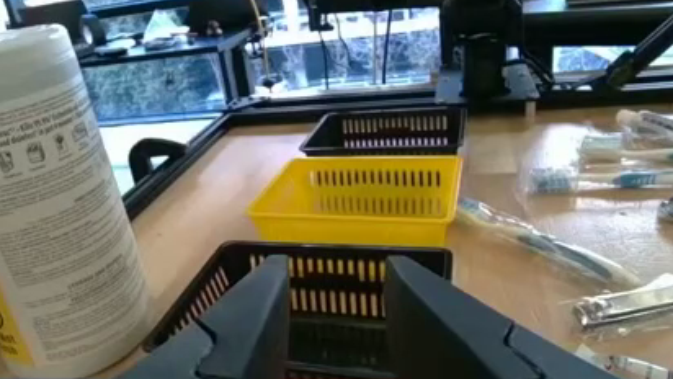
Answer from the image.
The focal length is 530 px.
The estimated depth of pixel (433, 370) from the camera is 79 millimeters.
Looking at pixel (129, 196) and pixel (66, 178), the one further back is pixel (129, 196).
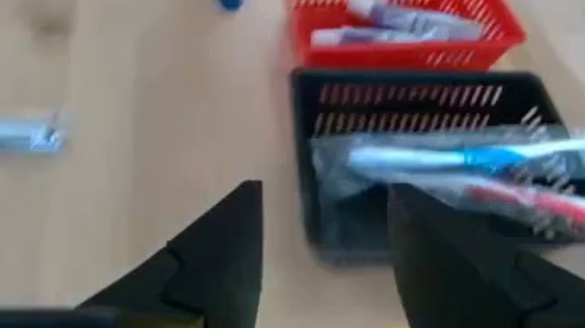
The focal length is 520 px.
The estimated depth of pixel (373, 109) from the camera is 321 millimeters.
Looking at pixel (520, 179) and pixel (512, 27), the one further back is pixel (512, 27).
